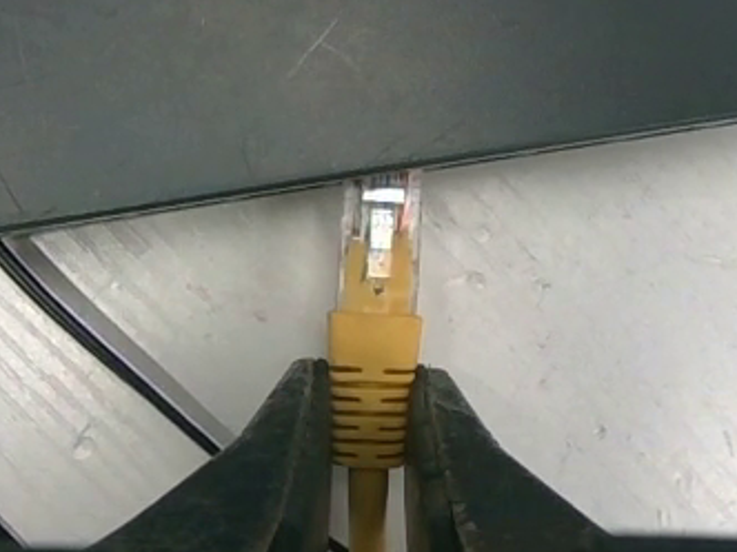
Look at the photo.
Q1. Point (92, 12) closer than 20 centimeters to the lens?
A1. yes

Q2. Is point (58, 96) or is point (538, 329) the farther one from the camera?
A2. point (538, 329)

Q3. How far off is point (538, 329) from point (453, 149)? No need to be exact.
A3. 4 centimeters

